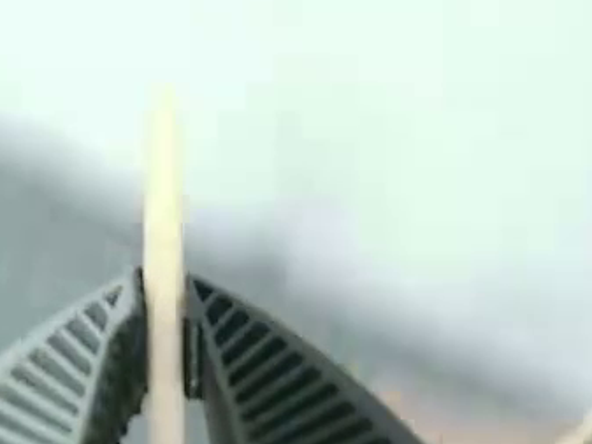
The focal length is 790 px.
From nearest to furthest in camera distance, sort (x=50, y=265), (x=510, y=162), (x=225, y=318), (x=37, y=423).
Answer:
(x=37, y=423) → (x=225, y=318) → (x=50, y=265) → (x=510, y=162)

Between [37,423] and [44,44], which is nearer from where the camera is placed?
[37,423]

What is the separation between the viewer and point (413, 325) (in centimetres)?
52.0

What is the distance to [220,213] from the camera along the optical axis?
19.96 inches

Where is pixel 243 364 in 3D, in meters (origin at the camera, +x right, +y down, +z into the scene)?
(-0.007, 0.019, 0.110)

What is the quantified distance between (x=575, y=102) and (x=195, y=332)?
0.384 metres

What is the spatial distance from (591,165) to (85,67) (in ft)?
1.037

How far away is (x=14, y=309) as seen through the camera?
363 millimetres

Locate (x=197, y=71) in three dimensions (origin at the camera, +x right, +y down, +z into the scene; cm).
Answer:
(-6.1, -9.3, 48.1)

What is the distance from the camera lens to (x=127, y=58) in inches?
18.99

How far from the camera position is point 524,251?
542 mm

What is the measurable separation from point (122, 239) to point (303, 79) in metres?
0.148

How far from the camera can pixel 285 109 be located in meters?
0.493

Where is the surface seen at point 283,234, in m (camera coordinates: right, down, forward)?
(-0.008, 0.008, 0.516)

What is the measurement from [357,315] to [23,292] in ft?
0.699

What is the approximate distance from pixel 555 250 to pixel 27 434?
489mm

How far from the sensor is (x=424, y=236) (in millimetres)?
539

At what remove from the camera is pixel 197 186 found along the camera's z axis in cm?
52.2

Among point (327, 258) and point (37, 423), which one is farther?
point (327, 258)

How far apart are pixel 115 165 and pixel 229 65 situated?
93mm

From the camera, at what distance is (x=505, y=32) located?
0.433 m

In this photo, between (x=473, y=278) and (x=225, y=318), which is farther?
(x=473, y=278)

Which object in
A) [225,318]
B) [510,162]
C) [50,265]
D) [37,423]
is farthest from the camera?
[510,162]
